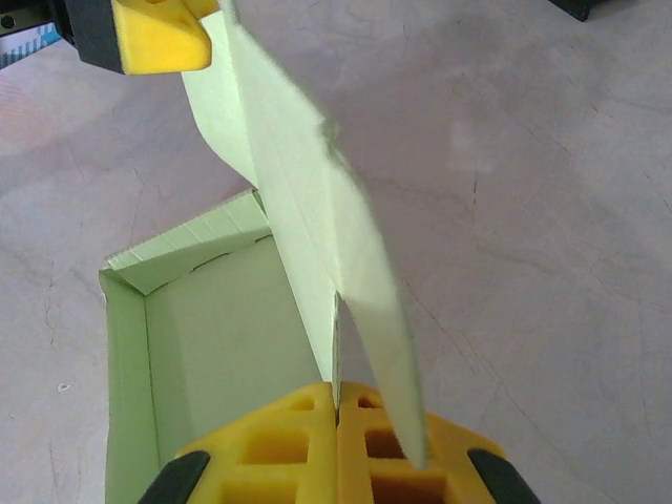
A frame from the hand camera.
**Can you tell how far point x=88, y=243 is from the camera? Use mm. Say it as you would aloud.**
Three hundred eighteen millimetres.

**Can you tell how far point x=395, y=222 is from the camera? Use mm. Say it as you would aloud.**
Two hundred fifty-two millimetres.

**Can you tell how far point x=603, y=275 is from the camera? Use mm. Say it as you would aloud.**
Two hundred two millimetres.

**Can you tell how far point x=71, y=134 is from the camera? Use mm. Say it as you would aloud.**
Four hundred eleven millimetres.

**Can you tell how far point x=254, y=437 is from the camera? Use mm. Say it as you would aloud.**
Seventy millimetres.

